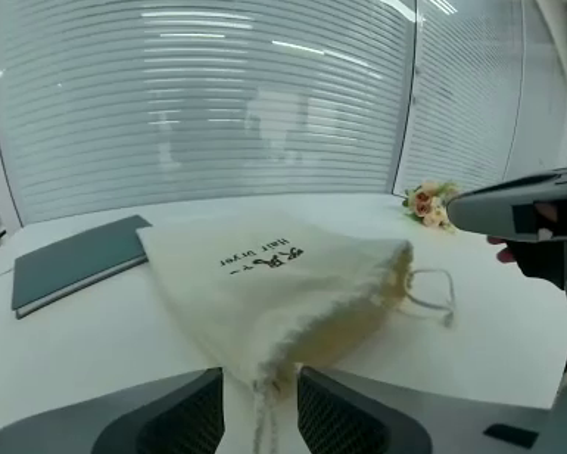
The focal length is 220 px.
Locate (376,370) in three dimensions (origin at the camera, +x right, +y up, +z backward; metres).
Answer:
(0.075, -0.108, -0.145)

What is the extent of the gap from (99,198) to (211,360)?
47.9 centimetres

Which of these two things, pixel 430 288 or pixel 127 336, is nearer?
pixel 127 336

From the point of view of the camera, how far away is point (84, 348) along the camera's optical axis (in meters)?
0.121

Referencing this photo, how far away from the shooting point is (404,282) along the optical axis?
21.9cm

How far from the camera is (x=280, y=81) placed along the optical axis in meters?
0.484

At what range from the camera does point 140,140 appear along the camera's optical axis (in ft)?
1.343

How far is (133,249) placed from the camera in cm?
24.8

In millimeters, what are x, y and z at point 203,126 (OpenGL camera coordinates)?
(-170, 227, -456)

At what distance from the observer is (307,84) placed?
0.511m

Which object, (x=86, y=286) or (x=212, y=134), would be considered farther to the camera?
(x=212, y=134)

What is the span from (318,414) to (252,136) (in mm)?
534

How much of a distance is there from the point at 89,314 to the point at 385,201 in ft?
2.291

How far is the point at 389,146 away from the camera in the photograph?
0.682 metres

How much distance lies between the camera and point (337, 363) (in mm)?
149

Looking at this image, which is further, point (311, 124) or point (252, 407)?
point (311, 124)

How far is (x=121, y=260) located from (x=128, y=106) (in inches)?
13.74

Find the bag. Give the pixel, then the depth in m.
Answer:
(279, 276), 0.221 m
